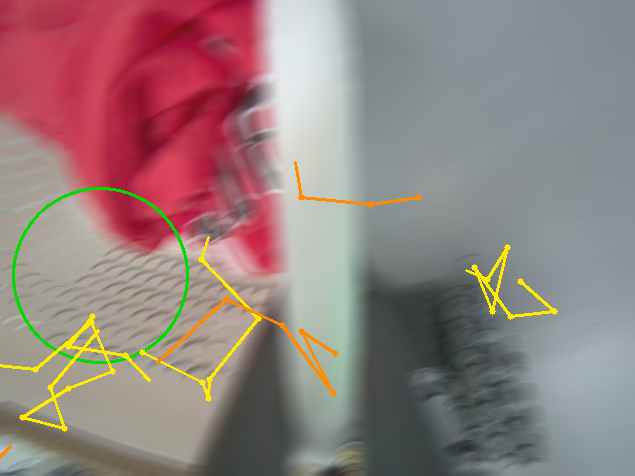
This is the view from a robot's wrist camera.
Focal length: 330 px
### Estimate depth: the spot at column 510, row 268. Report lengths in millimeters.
449mm

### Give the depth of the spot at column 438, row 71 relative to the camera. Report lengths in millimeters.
366mm

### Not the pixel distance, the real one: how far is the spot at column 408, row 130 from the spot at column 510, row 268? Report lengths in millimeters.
239mm

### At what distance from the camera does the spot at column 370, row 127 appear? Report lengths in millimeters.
413mm

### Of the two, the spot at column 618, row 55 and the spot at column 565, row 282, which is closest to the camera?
the spot at column 618, row 55

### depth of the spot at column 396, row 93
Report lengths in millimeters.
388mm

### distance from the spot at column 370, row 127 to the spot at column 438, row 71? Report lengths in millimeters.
98mm

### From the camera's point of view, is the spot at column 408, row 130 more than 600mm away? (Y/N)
N

